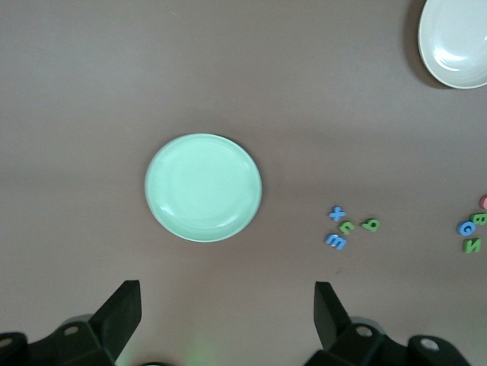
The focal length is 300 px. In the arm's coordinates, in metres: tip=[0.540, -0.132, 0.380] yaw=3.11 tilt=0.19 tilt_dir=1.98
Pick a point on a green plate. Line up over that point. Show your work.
Green plate: at (203, 184)
Spot straight below the gripper: (222, 166)
Error right in the picture: about -0.036 m
Error up in the picture: about -0.032 m
Picture right, in the arm's axes = (cos(yaw), sin(yaw)) = (cos(3.11), sin(3.11)) = (-1.000, 0.032)
Picture up, in the arm's axes = (-sin(yaw), cos(yaw)) = (-0.032, -1.000)
Move = error right * picture right + error up * picture up = -0.036 * (-1.000, 0.032) + (-0.032) * (-0.032, -1.000) = (0.037, 0.031) m
Goal = tip + move = (0.540, -0.132) + (0.037, 0.031) = (0.577, -0.101) m
Length of the move = sqrt(0.037^2 + 0.031^2) = 0.048 m
Lined up before the move (within 0.02 m)? 0.048 >= 0.02, so no
